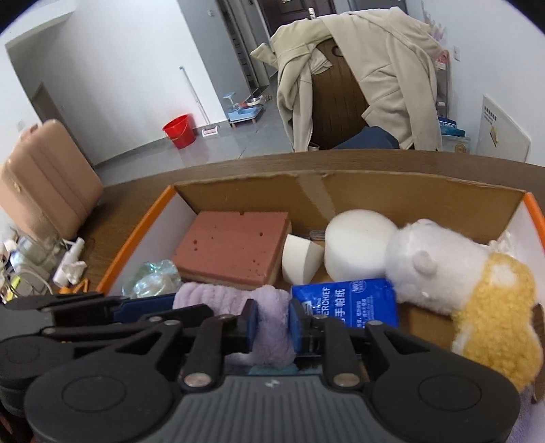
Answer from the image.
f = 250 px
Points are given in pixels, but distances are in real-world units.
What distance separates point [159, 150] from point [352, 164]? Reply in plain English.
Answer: Around 293.7 cm, point to point.
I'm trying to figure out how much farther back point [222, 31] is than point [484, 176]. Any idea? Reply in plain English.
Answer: Depth difference is 183.1 cm.
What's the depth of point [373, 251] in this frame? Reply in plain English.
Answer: It's about 16.1 cm away.
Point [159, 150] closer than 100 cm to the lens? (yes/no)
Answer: No
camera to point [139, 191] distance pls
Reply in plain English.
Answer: I'd estimate 41.5 cm.
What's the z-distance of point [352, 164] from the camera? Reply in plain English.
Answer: Close to 28.8 cm.
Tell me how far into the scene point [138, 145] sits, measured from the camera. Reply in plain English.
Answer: Approximately 281.1 cm.
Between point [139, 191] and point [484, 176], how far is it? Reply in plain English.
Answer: Looks like 54.0 cm.
